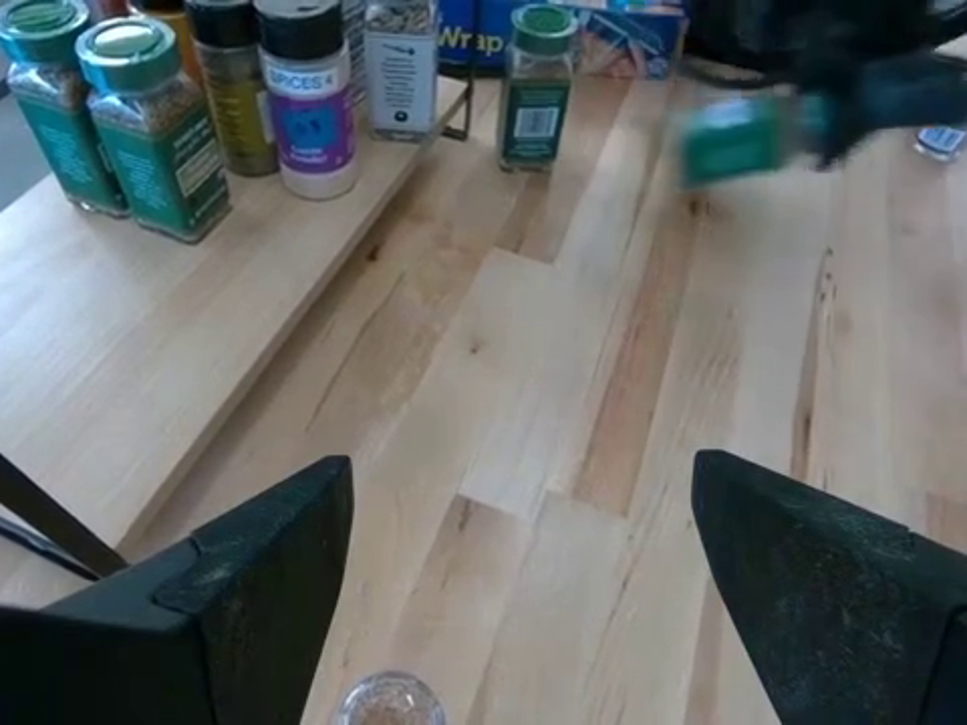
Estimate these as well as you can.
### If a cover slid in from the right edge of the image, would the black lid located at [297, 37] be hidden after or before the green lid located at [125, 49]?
Before.

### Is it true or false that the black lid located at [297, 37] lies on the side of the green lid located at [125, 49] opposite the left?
True.

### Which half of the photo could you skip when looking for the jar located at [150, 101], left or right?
Right.

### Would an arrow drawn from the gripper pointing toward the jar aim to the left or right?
Left.

